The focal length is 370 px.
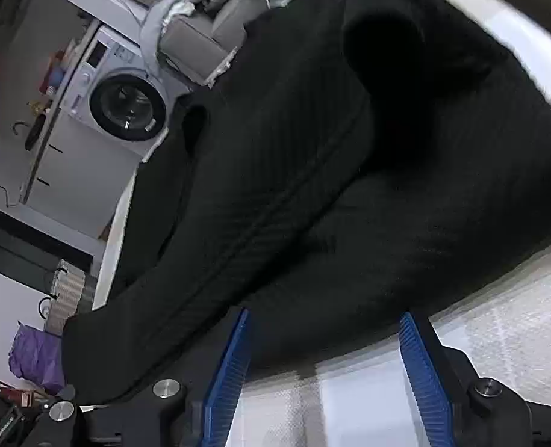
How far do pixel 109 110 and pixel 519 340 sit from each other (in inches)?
92.31

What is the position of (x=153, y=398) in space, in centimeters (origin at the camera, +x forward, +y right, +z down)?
(7.7, -3.0, 4.0)

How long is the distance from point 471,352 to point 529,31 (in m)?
0.172

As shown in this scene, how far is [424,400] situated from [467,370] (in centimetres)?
1.4

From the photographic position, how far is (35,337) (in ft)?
5.000

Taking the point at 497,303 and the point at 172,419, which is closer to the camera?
the point at 172,419

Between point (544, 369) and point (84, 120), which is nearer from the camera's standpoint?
point (544, 369)

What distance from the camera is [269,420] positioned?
0.587 ft

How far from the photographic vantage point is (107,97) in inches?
78.79

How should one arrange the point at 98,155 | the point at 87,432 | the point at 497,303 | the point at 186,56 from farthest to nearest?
the point at 98,155 → the point at 186,56 → the point at 497,303 → the point at 87,432

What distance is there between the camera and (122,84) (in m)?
1.923

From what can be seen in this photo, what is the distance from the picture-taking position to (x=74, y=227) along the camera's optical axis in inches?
121.12

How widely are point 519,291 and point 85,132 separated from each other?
8.713ft

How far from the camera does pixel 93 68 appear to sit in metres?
1.829

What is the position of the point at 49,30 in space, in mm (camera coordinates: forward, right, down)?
(1956, -1606, -1306)

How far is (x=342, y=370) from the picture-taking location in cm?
16.0

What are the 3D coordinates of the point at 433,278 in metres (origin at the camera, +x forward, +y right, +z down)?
(0.132, 0.060, 0.021)

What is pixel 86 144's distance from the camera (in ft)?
7.713

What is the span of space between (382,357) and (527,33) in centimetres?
18.7

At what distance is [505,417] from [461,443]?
0.012 metres

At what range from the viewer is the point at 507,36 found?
15.8 cm

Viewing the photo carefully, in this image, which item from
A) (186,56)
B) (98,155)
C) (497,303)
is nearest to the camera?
(497,303)

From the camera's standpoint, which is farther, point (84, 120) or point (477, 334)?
point (84, 120)
